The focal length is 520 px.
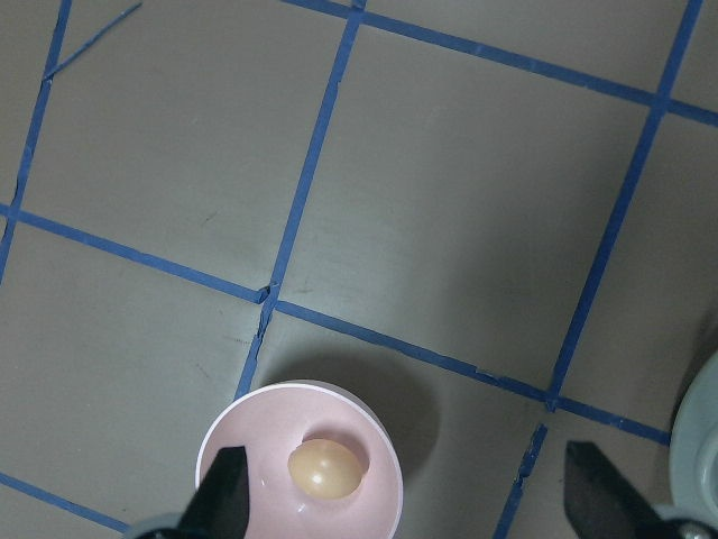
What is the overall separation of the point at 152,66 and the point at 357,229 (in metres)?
0.21

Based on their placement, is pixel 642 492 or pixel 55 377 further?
pixel 55 377

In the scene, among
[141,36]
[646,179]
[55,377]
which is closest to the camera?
[646,179]

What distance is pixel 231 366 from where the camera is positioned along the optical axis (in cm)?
42.2

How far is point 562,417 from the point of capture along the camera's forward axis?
398 millimetres

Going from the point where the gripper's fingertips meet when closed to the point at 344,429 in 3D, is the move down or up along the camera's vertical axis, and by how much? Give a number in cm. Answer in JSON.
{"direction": "down", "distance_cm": 6.8}

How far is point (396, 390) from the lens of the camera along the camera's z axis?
0.41 m

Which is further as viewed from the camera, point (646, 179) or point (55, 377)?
point (55, 377)

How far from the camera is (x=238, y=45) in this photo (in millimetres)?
400

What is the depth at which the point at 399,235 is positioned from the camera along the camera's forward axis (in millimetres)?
400

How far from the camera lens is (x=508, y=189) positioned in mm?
389

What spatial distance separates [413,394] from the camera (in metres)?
0.41

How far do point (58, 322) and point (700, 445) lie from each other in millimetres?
510

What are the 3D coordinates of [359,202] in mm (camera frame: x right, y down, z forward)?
(-3, -51, 401)

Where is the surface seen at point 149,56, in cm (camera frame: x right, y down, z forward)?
(-16.9, -16.7, 40.8)

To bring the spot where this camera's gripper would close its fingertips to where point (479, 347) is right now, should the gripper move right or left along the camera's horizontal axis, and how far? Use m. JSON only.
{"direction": "right", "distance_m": 0.077}

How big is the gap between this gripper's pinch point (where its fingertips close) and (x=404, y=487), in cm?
28.3

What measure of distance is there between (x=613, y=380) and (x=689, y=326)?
68mm

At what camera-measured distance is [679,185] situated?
0.38 m

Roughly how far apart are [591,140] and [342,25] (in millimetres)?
204

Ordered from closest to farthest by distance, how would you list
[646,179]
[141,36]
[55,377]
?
[646,179]
[141,36]
[55,377]

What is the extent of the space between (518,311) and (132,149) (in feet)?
1.08

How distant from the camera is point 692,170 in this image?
1.228 feet

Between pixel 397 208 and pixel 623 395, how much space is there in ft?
0.73

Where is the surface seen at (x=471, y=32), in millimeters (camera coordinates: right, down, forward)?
(79, -174, 382)

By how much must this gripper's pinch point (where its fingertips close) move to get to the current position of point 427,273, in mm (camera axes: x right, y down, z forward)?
(38, -55, 240)

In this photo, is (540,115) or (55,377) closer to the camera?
(540,115)
